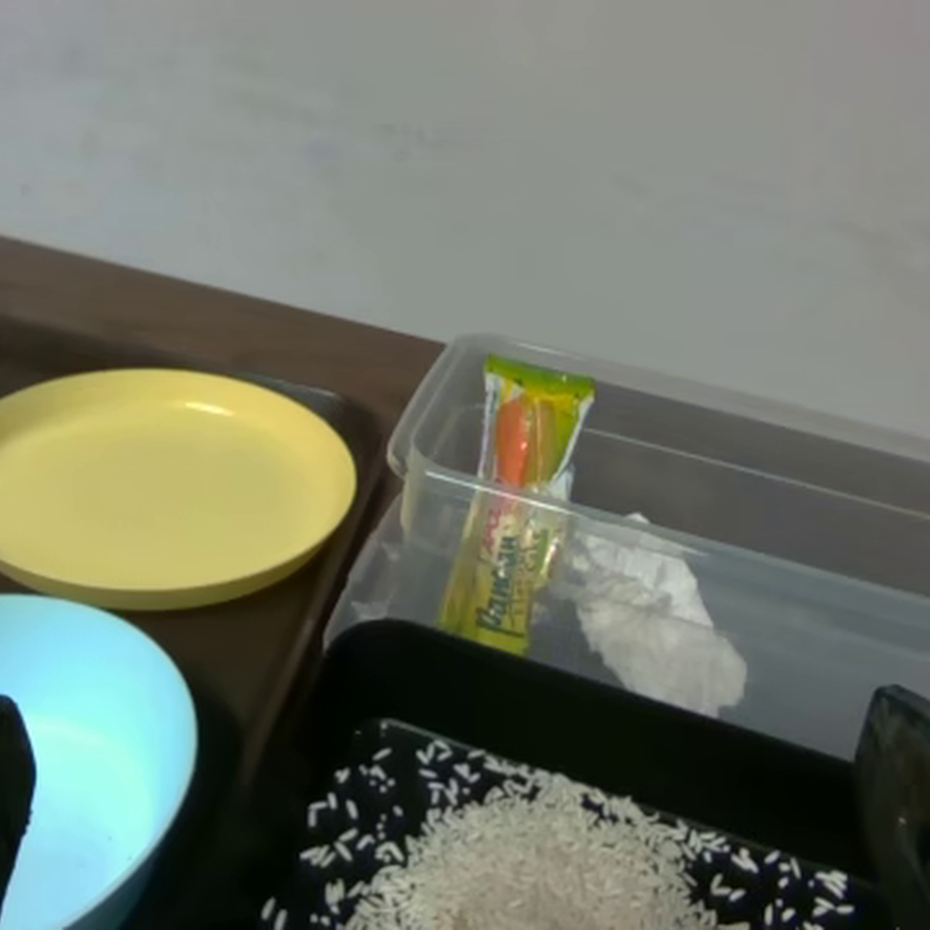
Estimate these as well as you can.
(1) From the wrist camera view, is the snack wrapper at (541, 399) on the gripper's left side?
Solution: no
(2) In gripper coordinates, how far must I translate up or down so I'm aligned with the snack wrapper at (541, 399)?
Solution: 5.1 centimeters down
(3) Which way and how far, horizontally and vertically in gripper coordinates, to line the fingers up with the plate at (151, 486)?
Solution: 13.5 centimeters left, 10.8 centimeters down
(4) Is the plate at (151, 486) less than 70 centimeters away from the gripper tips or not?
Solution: yes
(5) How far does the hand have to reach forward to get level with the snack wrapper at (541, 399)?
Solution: 25.8 centimeters
